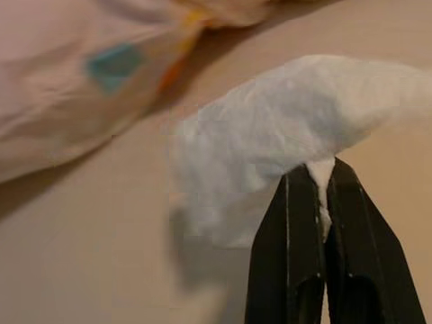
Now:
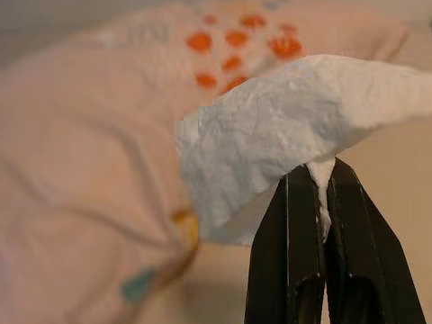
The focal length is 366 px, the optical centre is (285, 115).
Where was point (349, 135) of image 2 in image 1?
moved
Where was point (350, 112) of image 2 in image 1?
moved
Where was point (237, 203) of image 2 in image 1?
moved
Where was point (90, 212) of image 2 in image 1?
out of view
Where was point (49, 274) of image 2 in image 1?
out of view
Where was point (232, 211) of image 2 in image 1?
moved
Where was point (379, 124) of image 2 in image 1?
moved
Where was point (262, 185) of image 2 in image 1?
moved
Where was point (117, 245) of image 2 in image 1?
out of view
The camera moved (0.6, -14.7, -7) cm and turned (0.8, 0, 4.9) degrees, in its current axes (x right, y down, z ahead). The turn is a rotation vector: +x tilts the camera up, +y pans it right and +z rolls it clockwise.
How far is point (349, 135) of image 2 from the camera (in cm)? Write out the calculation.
Match in image 1: it moved, so can't triangulate
Depth ≈ 9.5 cm
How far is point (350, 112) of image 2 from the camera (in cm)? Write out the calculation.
Match in image 1: it moved, so can't triangulate
Depth ≈ 9.5 cm
